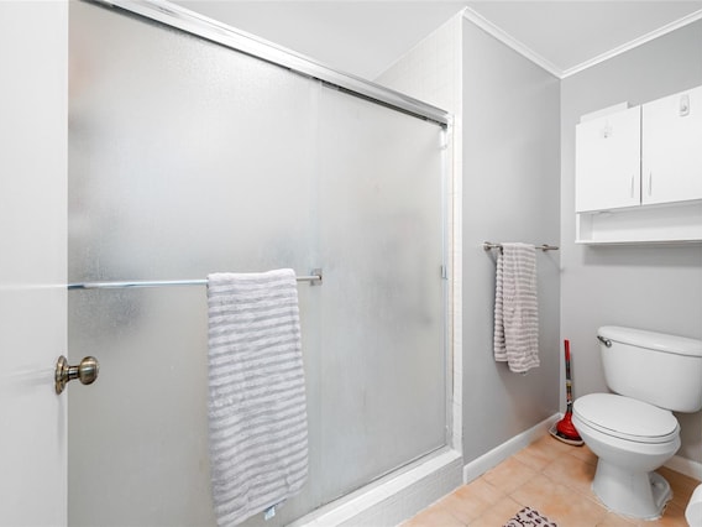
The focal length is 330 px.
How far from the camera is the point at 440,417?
1650mm

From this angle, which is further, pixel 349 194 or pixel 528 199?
pixel 528 199

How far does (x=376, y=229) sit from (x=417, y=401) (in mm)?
843

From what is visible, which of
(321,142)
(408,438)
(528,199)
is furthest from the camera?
(528,199)

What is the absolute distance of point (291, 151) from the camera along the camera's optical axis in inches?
46.8

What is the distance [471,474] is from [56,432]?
5.63 ft

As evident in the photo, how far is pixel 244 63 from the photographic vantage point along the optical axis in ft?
3.59

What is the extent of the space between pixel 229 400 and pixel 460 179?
1.37 m

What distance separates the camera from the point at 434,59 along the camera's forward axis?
5.73ft

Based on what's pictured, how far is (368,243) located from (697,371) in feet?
5.30

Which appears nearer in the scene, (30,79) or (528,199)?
(30,79)

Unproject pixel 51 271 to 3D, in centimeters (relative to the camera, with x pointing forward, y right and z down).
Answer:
(57, -51, 1)

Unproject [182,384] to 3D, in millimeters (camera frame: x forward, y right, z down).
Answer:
(1001, -506, 362)

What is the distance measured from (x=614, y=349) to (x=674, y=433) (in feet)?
1.52

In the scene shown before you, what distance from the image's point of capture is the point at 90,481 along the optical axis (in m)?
0.88

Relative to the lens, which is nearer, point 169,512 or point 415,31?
point 169,512

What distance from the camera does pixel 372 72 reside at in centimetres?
216

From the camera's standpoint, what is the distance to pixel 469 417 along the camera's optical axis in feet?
5.39

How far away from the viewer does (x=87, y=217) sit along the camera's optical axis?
0.87m

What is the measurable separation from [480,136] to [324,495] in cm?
177

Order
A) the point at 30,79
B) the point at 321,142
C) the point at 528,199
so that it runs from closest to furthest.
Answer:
1. the point at 30,79
2. the point at 321,142
3. the point at 528,199

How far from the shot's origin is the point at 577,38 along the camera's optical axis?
5.90 ft

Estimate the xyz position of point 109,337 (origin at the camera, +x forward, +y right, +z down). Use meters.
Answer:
(0.90, -0.65, 0.20)
